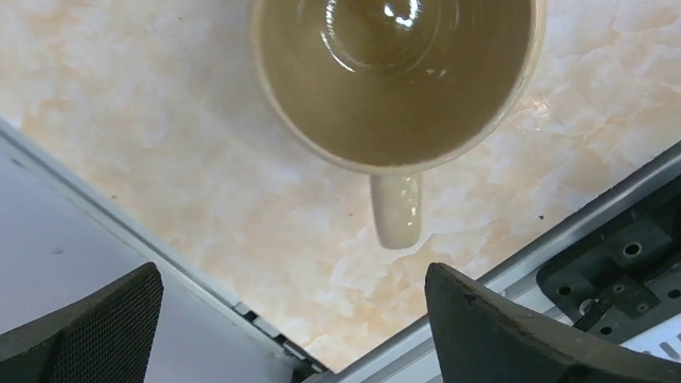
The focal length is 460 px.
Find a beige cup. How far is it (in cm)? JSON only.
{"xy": [399, 58], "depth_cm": 21.1}
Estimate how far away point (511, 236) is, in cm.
26.1
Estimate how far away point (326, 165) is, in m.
0.256
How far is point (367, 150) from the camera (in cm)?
15.8
